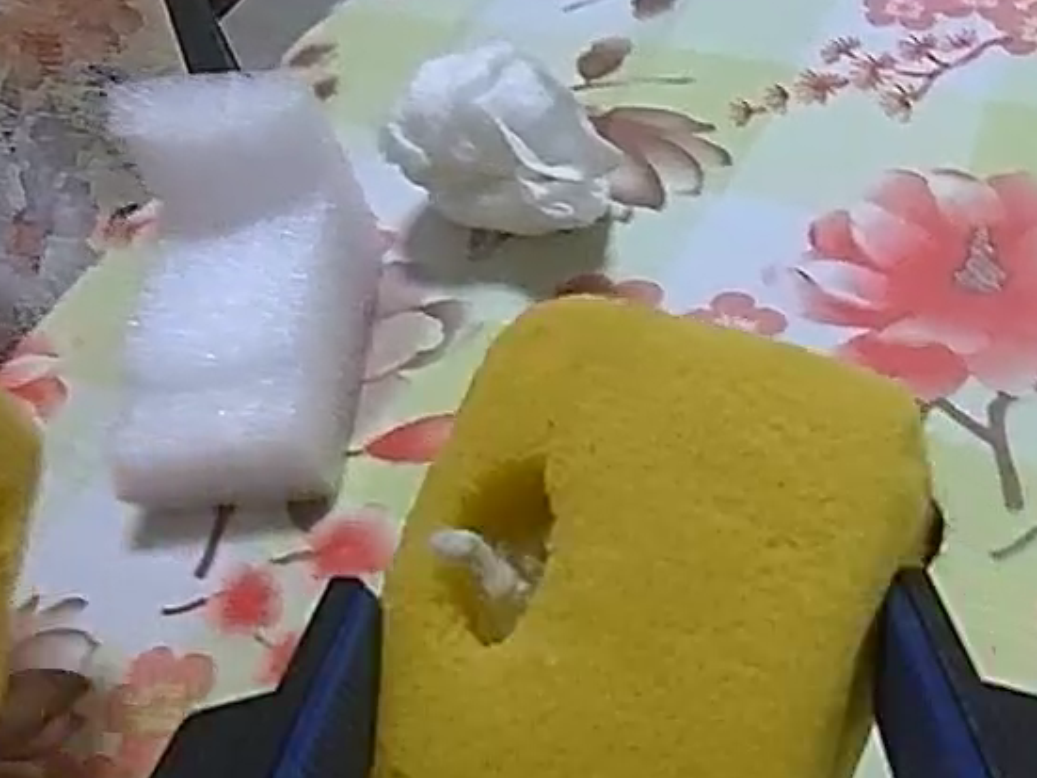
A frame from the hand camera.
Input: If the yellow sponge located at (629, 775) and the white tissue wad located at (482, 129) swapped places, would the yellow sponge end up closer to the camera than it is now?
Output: no
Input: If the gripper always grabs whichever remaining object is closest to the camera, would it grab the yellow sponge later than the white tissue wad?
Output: no
